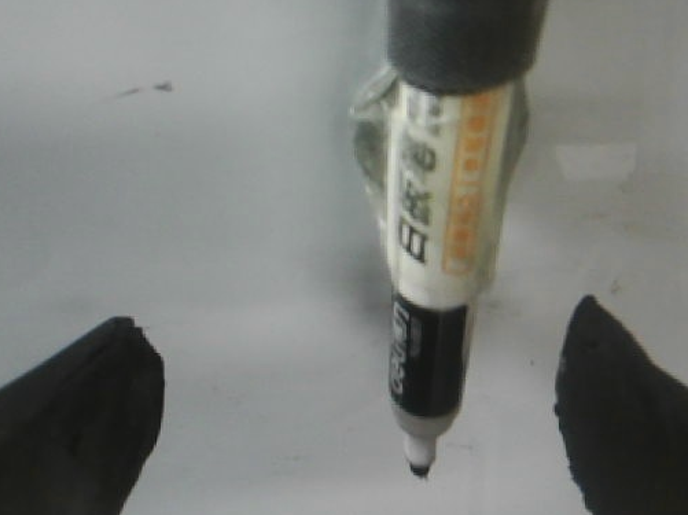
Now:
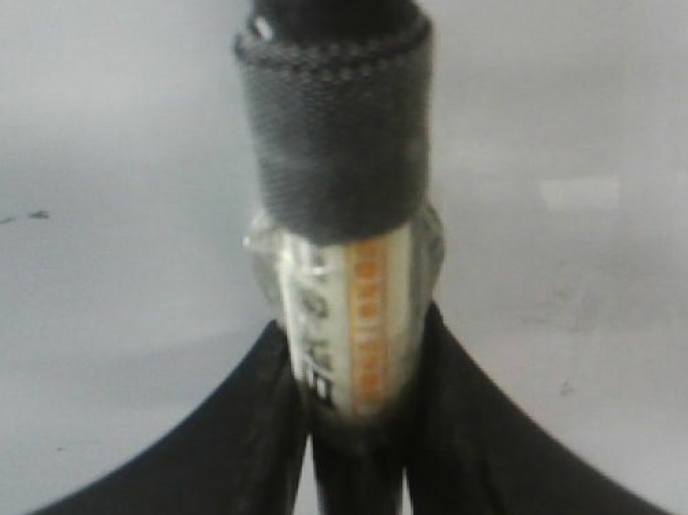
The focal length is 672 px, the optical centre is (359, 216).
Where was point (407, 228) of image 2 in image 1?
[517, 88]
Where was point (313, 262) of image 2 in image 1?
[431, 114]
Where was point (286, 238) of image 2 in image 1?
[404, 94]
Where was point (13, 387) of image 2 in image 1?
[115, 260]
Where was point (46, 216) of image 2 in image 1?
[169, 89]
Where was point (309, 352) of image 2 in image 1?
[409, 208]
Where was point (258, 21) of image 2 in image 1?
out of view
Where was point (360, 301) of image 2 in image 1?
[466, 154]
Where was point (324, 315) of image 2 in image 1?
[432, 167]
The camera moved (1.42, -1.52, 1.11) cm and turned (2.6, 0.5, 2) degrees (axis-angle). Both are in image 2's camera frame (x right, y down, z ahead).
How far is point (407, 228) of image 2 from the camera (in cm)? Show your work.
Match in image 1: (517, 88)
Lens distortion: small
With the camera's turn undone = (517, 88) rotated by (-2.6, -0.5, -2) degrees = (506, 114)
Parallax in y = 114 - 228 = -114 px
Pixels from centre = 114 - 216 = -102 px
Depth = (focal length × move down - pixels from centre × move ahead) / parallax = (672 × (-1.52) - (-102) × 1.11) / (-114) = (-1021.44 - (-113.22)) / (-114) = -908.22 / (-114) = 8.0 cm
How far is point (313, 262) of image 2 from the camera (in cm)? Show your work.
Match in image 1: (431, 114)
Lens distortion: small
With the camera's turn undone = (431, 114) rotated by (-2.6, -0.5, -2) degrees = (422, 143)
Parallax in y = 143 - 262 = -119 px
Pixels from centre = 143 - 216 = -73 px
Depth = (focal length × move down - pixels from centre × move ahead) / parallax = (672 × (-1.52) - (-73) × 1.11) / (-119) = (-1021.44 - (-81.03)) / (-119) = -940.41 / (-119) = 7.9 cm
